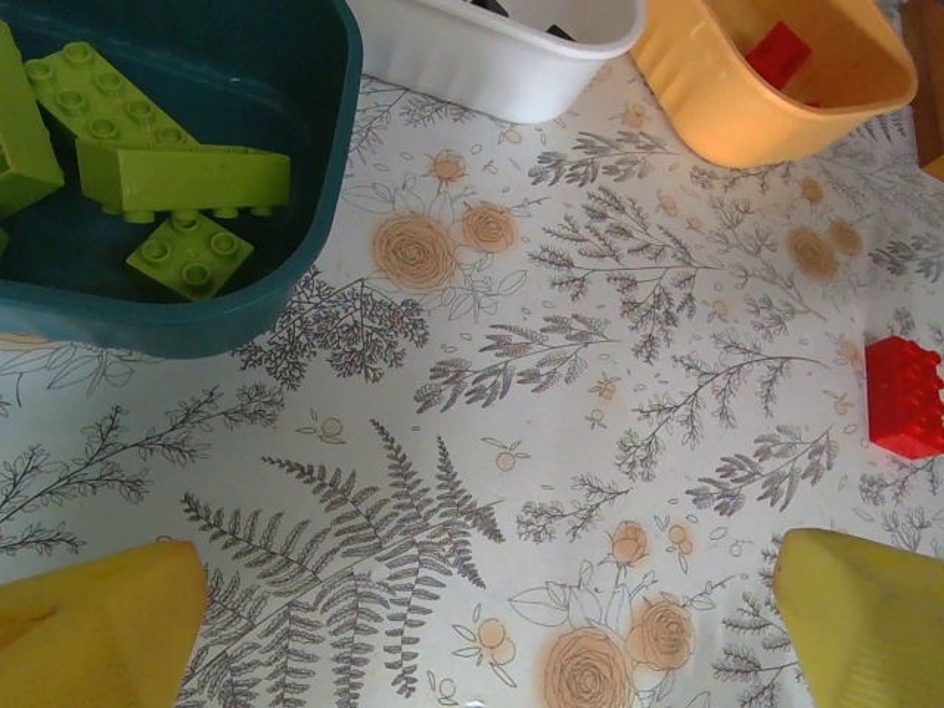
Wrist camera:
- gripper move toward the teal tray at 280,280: Left by 6.0 cm, up by 1.7 cm, forward by 9.3 cm
